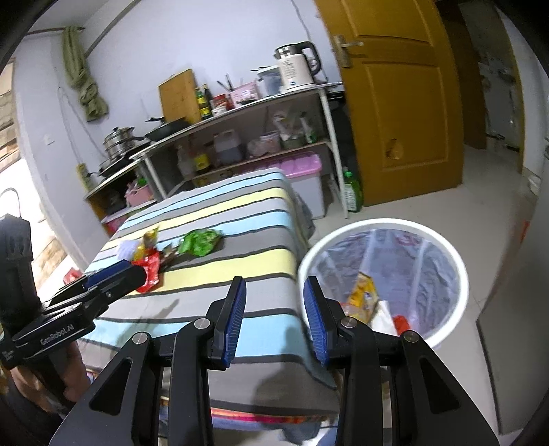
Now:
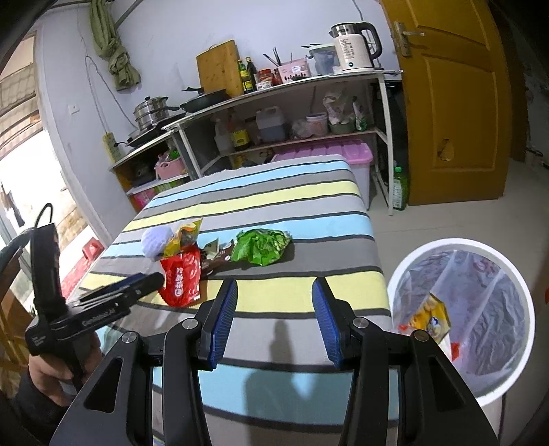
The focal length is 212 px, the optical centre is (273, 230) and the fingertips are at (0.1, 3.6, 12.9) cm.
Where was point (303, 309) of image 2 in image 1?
[225, 280]
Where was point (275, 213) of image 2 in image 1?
[215, 220]
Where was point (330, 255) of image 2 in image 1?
[249, 242]
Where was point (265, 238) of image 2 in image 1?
[202, 235]
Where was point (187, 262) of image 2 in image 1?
[150, 262]
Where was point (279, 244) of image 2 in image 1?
[212, 238]
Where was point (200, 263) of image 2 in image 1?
[159, 261]
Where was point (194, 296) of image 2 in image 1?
[153, 284]
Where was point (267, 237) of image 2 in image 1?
[204, 234]
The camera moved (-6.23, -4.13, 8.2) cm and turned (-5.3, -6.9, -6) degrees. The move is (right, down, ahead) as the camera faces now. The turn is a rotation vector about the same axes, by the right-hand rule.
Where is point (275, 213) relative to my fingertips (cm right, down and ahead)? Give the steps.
Match in image 1: (215, 220)
Lens distortion: too large to triangulate
Depth by eye ≈ 33.6 cm
Right of the camera = (x - centre x) × depth / focal length = (275 - 273) × 33.6 / 212 = 0.3 cm
Down from the camera = (y - centre y) × depth / focal length = (213 - 230) × 33.6 / 212 = -2.7 cm
From the fingertips = (right, down, depth) - fingertips = (0.3, -2.7, 33.6) - (0.1, 3.6, 12.9) = (0.2, -6.3, 20.7) cm
Between the fingers? no
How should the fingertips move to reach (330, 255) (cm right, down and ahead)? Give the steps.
Match in image 1: (249, 242)
Lens distortion: small
With the camera's turn undone = (249, 242) rotated by (5.3, 6.9, 6) degrees = (275, 221)
Shift in x = 275 - 330 = -55 px
Pixels from centre = 275 - 273 = 2 px
Depth = (focal length × move right - pixels from centre × move ahead) / shift = (212 × (-6.23) - 2 × 8.2) / (-55) = (-1320.76 - 16.4) / (-55) = -1337.16 / (-55) = 24.3 cm
Right of the camera ≈ 6.8 cm
Down from the camera ≈ 2.9 cm
From the fingertips = (right, down, depth) - fingertips = (6.8, 2.9, 24.3) - (0.1, 3.6, 12.9) = (6.7, -0.7, 11.4) cm
Between the fingers? no
